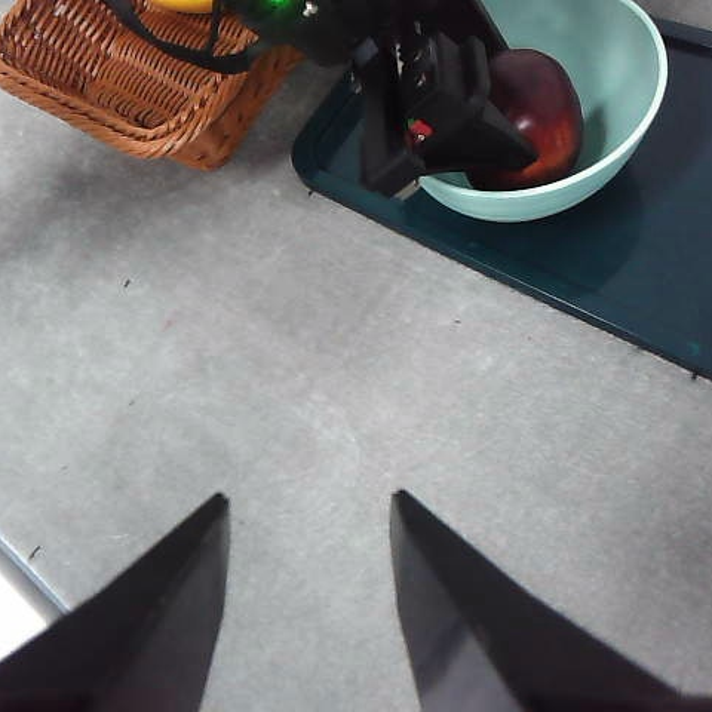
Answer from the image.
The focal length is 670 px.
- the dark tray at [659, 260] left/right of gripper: right
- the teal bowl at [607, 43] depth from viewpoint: 31 cm
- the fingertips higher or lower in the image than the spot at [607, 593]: higher
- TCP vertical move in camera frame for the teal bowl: up
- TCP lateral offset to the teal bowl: 14 cm right
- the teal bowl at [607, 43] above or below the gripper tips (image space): above
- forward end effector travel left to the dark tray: 19 cm
